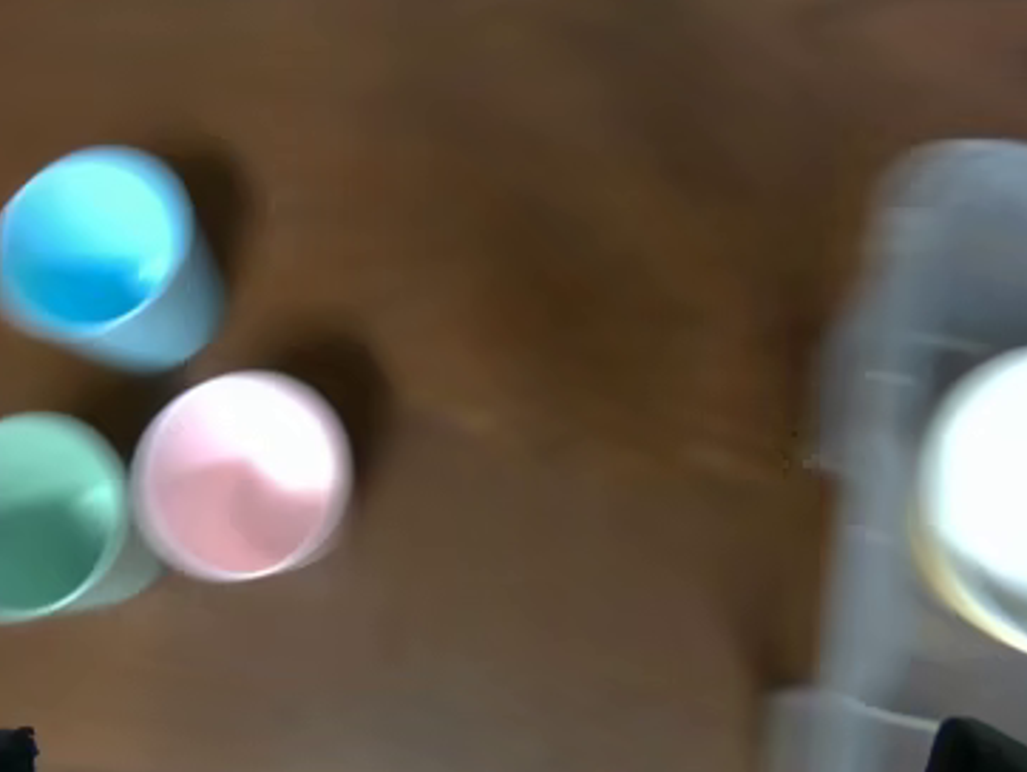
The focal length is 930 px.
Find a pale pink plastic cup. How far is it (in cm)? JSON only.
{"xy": [239, 478], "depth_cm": 43.0}
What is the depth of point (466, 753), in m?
0.401
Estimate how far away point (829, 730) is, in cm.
39.6
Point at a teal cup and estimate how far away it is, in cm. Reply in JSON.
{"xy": [32, 549], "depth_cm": 39.2}
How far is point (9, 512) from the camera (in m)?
0.384
